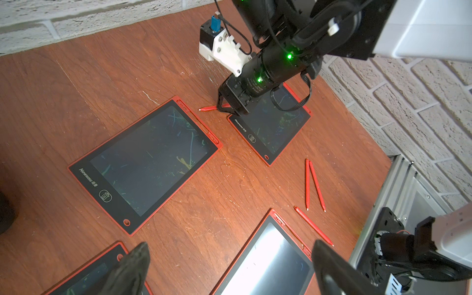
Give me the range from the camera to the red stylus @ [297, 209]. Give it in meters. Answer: Estimated at 0.358 meters.
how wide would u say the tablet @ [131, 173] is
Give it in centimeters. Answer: Close to 14.2 centimeters.
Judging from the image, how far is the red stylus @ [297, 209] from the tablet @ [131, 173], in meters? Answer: They're about 0.332 meters apart.
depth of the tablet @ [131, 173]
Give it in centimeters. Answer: Estimated at 28.4 centimeters.
